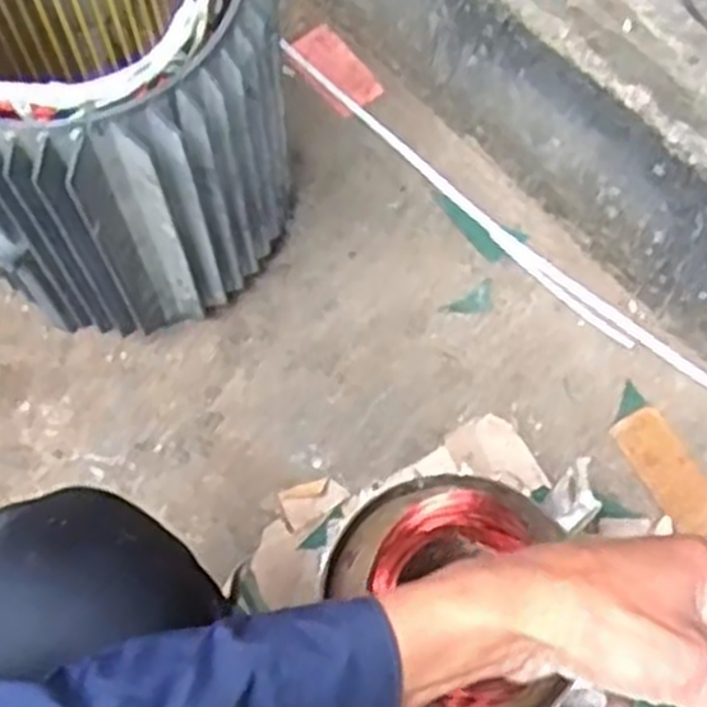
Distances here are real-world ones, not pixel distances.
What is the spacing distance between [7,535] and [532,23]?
0.51 meters

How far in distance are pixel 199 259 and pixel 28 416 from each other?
0.647 ft

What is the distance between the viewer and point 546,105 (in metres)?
0.74

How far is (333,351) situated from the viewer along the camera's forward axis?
2.525 ft

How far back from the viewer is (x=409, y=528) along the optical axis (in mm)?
531

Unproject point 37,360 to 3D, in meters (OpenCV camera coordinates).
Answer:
(-0.257, 0.007, 0.776)

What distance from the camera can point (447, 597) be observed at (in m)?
0.35

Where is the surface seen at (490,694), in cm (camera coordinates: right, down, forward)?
(7.3, 18.3, 50.1)

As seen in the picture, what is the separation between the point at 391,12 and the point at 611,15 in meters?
0.20

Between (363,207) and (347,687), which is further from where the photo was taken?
(363,207)

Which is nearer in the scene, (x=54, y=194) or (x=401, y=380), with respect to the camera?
(x=54, y=194)

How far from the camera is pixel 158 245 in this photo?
26.38 inches

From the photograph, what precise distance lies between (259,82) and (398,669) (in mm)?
402

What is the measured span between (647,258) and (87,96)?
0.44 metres

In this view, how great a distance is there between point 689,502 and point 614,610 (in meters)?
0.42

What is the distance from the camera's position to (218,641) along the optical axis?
0.33 meters

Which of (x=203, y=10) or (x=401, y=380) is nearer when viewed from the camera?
(x=203, y=10)

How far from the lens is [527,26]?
2.293 feet

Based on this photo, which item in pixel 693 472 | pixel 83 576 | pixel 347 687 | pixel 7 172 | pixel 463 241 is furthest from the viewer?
pixel 463 241

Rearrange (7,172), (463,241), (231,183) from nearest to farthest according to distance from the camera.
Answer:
(7,172), (231,183), (463,241)

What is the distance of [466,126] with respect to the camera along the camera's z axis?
841 mm

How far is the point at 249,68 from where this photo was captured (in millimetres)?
594

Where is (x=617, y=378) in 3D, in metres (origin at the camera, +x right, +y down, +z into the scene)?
(0.213, 0.021, 0.773)
